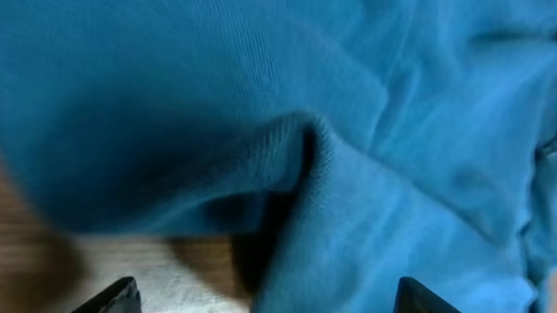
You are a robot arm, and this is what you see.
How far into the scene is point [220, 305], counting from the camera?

Approximately 5.5 inches

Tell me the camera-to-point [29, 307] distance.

Approximately 3.6 inches

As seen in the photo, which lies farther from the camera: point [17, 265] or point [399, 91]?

Point [399, 91]

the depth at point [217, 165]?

Approximately 4.3 inches

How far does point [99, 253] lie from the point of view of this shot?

Approximately 4.1 inches

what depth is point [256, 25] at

Approximately 5.1 inches

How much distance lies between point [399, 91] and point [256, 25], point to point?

Approximately 3.8 inches

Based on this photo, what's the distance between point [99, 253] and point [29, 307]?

Approximately 0.8 inches

